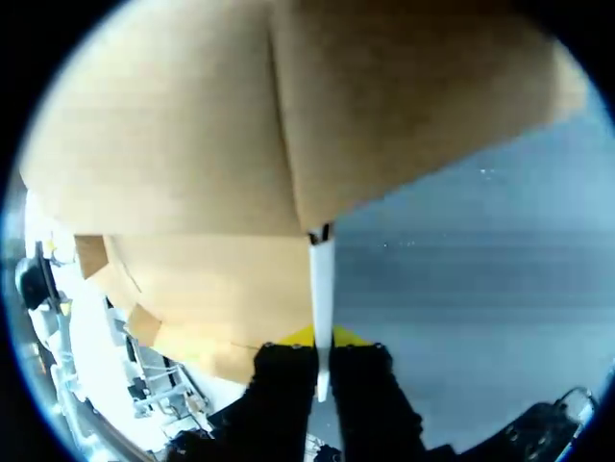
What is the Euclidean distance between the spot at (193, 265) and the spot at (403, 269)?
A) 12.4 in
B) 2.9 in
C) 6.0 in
C
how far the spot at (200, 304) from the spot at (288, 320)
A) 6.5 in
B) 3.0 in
B
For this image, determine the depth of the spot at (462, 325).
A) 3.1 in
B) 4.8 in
B
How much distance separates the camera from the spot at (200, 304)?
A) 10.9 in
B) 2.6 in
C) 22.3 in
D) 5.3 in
D
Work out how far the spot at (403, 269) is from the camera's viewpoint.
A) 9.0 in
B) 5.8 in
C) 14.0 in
B
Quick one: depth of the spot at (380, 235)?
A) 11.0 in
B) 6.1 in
B
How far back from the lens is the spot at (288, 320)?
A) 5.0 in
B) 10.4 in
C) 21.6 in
A
